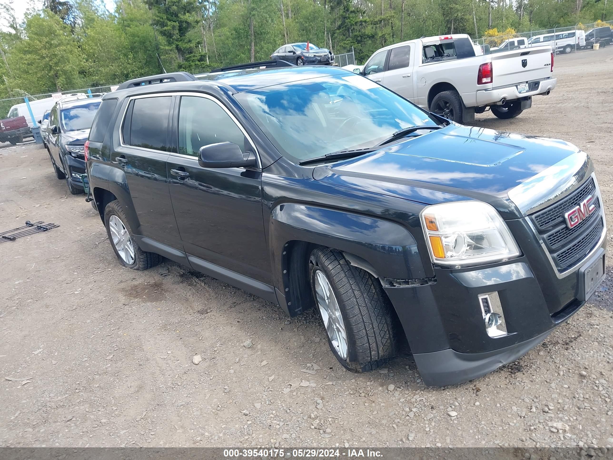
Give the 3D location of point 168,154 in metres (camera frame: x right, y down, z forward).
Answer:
(-1.20, -0.66, 4.29)

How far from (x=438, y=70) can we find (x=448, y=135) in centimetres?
733

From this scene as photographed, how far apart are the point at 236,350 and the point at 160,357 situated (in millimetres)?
606

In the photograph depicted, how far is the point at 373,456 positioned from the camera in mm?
2539

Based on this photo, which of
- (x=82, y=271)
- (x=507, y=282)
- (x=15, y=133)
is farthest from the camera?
(x=15, y=133)

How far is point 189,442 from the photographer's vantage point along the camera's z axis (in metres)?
2.86

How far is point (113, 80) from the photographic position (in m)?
49.0

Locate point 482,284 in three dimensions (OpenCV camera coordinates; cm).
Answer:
(88, 27, 248)

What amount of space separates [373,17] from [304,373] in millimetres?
64575

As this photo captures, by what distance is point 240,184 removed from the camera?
11.6 feet

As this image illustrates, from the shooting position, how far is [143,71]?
167ft

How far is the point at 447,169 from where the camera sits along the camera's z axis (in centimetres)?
289

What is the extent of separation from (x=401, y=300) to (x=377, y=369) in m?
0.76

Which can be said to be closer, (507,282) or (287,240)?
(507,282)

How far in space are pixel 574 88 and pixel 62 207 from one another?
561 inches

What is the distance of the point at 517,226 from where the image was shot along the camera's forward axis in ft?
8.25

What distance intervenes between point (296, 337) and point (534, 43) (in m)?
46.1

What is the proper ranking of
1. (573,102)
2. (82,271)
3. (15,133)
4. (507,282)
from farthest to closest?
1. (15,133)
2. (573,102)
3. (82,271)
4. (507,282)

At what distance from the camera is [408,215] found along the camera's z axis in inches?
101

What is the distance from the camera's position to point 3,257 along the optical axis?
7035mm

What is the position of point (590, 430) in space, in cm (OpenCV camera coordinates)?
(140, 98, 243)

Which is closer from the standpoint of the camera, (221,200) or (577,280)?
(577,280)
